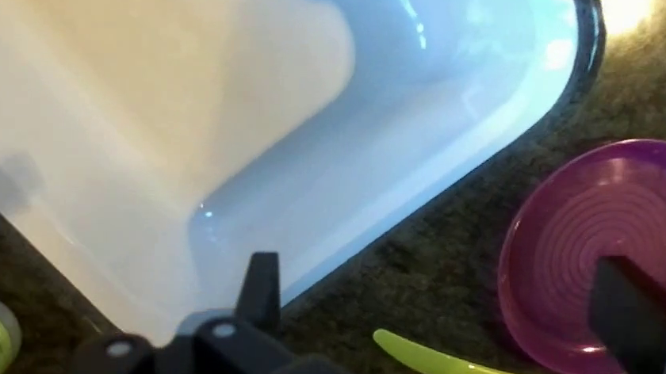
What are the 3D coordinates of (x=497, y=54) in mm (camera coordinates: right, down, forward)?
(133, -107, 480)

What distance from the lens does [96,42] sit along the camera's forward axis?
564 mm

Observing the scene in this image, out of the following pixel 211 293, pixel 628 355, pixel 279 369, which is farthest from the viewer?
pixel 211 293

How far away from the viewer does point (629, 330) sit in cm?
14.0

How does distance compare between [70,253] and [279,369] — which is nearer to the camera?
[279,369]

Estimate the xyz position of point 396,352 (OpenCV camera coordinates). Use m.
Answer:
(0.048, 0.125, 0.435)

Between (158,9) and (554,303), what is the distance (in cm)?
44.3

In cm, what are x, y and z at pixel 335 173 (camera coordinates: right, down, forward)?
(0.2, -1.2, 53.4)

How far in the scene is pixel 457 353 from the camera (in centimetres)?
44.4

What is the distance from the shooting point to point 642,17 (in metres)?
0.400

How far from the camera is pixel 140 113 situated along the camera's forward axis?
0.583 m

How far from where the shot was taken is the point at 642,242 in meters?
0.437

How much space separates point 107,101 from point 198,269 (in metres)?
0.198

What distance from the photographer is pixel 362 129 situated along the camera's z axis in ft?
1.863

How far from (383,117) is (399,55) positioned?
69 mm

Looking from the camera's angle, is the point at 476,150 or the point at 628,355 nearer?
the point at 628,355

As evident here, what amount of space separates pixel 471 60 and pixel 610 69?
13.3 centimetres

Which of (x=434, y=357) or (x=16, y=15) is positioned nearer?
(x=434, y=357)

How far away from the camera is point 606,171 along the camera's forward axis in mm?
418

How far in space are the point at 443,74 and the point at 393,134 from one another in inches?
3.02

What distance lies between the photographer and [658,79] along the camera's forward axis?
412mm

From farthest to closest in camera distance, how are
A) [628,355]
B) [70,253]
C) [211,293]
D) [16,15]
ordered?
[16,15] > [211,293] > [70,253] > [628,355]

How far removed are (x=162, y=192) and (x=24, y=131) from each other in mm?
144
